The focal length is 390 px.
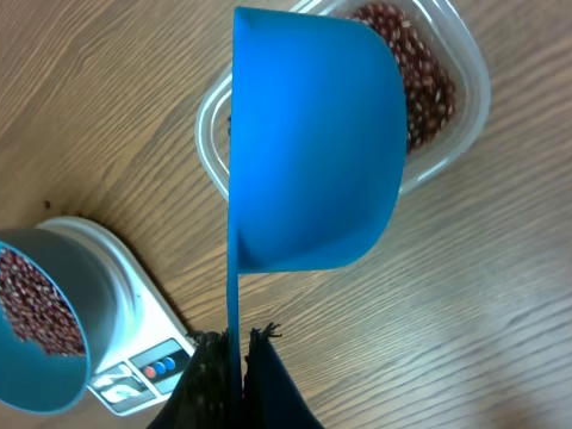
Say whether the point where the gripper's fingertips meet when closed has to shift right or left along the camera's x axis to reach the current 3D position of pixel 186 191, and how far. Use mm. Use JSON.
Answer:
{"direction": "left", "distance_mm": 78}

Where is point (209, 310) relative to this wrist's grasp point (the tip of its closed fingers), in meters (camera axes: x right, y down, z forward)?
(-0.064, 0.058, 0.271)

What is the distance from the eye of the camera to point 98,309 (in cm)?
29.5

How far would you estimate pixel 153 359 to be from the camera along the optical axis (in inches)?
14.70

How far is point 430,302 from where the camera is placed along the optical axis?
0.320 meters

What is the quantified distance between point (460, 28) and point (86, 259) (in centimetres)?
30.7

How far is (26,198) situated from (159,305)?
18.1cm

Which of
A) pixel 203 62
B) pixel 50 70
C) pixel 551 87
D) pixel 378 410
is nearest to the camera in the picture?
pixel 551 87

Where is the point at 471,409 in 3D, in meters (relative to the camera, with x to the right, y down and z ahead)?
(0.155, 0.164, 0.341)

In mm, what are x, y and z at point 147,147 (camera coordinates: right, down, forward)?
(-122, -59, 328)

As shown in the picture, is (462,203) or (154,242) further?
(154,242)

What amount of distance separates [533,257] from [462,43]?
0.174 meters

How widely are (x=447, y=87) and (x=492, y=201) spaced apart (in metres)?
0.103

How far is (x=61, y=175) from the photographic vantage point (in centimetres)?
35.4

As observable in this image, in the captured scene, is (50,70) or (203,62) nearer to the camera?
(203,62)

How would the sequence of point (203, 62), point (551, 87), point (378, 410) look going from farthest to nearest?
point (378, 410) > point (203, 62) > point (551, 87)

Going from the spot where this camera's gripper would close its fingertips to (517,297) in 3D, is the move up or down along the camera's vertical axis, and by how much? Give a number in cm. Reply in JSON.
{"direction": "down", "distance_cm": 2.7}

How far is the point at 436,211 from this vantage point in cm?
29.8

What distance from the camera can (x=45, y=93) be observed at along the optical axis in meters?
0.332

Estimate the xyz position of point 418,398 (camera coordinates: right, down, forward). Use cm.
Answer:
(11.4, 16.0, 34.8)

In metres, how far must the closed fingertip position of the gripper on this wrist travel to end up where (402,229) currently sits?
0.235

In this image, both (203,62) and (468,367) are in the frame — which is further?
(468,367)

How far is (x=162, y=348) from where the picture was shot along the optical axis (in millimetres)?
366

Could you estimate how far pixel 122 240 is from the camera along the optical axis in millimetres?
363

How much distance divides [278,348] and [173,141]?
0.695 feet

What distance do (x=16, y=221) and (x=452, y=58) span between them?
42.2 centimetres

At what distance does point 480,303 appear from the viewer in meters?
0.312
